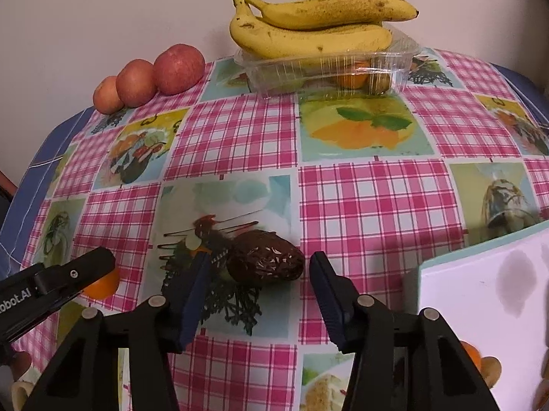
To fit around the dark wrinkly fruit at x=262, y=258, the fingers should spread 4.2 cm.
